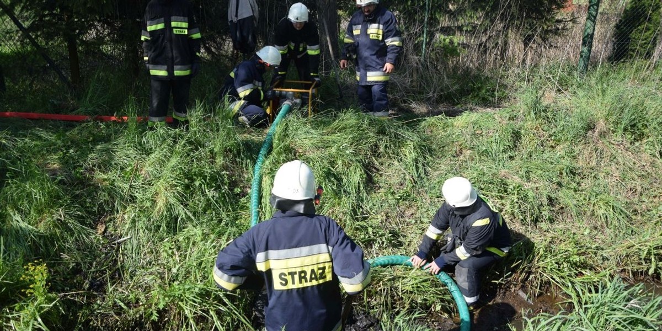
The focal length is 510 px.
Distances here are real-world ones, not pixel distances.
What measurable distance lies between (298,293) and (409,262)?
1.72 m

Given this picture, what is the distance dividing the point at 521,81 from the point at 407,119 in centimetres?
218

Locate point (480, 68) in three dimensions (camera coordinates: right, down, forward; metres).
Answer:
(2.41, -1.56, 8.20)

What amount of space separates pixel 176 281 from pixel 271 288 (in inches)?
60.3

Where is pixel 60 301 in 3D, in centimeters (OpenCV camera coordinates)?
(-212, 107, 399)

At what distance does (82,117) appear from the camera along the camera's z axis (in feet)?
19.7

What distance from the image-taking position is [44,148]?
5254 millimetres

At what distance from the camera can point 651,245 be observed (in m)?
5.09

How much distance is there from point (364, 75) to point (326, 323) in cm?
396

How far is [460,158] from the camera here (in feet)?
20.2

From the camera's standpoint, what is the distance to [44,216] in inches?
174

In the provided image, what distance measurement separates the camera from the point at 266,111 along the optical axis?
6332 mm

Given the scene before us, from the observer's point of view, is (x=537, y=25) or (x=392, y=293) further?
(x=537, y=25)

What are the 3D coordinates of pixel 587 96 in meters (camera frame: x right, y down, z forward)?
(3.56, -0.95, 7.07)

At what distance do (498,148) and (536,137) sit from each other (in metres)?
0.63

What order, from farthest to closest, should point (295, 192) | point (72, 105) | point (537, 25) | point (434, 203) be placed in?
1. point (537, 25)
2. point (72, 105)
3. point (434, 203)
4. point (295, 192)

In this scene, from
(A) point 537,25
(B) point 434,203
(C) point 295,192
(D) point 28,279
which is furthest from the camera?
(A) point 537,25

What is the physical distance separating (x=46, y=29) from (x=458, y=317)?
5.97m

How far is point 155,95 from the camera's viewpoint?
5.73 metres

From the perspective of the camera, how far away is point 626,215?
5590 millimetres

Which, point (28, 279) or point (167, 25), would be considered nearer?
point (28, 279)

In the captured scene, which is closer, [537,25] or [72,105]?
[72,105]

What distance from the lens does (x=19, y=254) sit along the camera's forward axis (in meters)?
4.12
